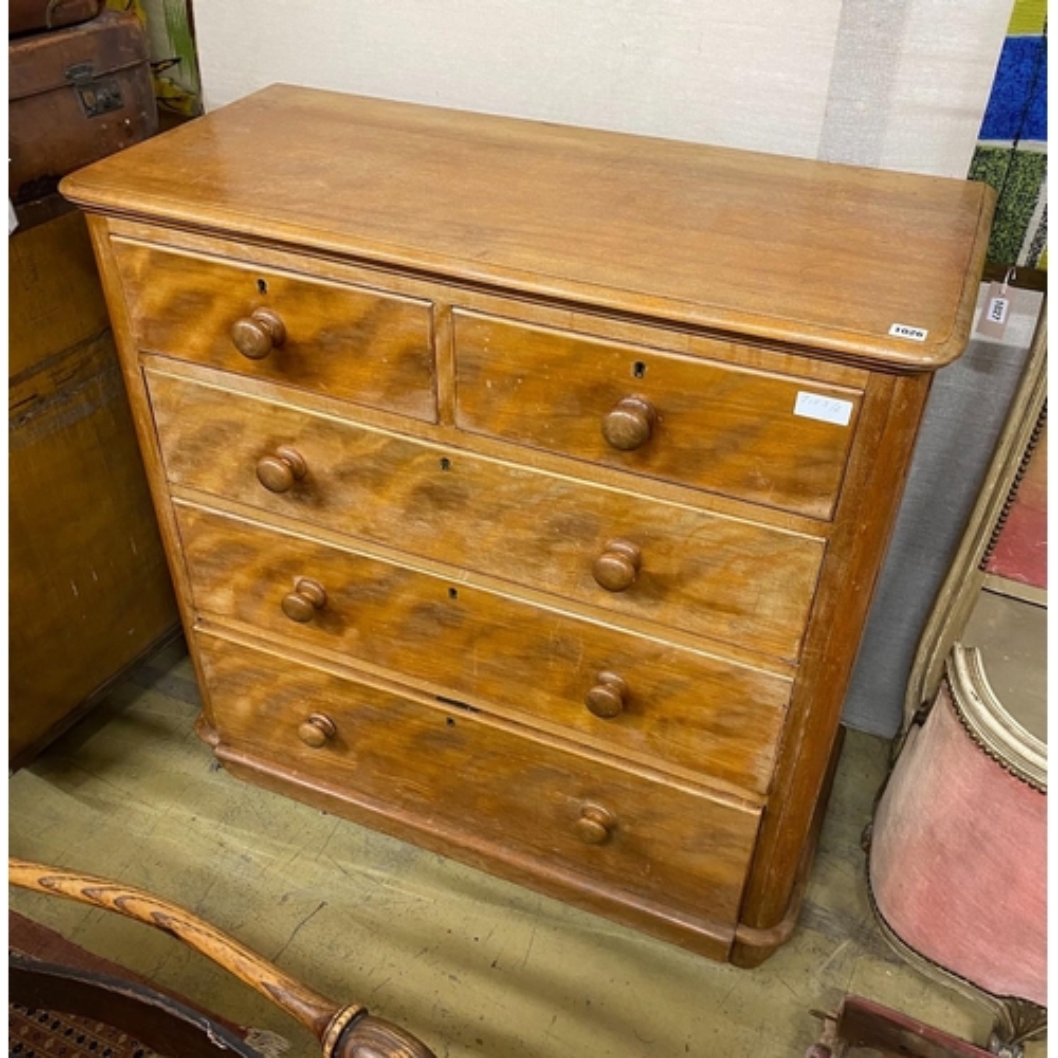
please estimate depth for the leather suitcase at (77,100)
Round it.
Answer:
6 ft
